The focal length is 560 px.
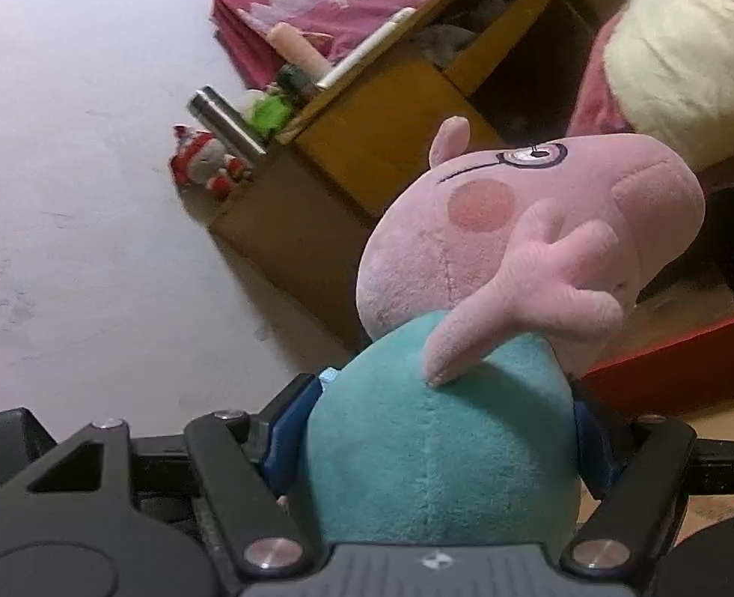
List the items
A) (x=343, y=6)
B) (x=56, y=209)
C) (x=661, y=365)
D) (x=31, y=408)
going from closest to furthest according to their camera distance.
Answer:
(x=661, y=365), (x=31, y=408), (x=56, y=209), (x=343, y=6)

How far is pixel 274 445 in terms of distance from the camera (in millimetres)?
103

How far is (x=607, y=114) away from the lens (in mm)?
484

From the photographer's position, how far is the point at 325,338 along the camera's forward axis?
4.231ft

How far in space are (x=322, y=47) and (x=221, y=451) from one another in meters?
1.23

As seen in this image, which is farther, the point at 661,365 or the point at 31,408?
the point at 31,408

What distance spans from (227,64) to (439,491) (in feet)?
4.61

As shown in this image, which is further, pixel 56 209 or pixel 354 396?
pixel 56 209

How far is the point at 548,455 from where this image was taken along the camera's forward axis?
0.10m

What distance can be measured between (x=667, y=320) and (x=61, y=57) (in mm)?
1318

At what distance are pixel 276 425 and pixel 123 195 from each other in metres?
1.16

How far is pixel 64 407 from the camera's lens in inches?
38.26

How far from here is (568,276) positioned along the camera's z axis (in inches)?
3.65

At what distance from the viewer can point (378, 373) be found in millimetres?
108

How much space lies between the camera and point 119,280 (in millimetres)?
1085

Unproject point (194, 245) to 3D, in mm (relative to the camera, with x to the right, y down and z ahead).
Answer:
(-379, -111, 1182)

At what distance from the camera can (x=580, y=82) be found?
1438 millimetres

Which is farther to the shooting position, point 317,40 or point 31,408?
point 317,40

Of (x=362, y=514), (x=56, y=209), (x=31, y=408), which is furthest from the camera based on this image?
(x=56, y=209)

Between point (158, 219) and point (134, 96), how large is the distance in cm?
30.9

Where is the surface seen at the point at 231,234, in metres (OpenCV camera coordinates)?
(-0.293, -0.134, 1.171)

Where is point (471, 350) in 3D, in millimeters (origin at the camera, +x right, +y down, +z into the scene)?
(18, 9, 95)

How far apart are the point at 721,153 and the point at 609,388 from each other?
0.730 ft
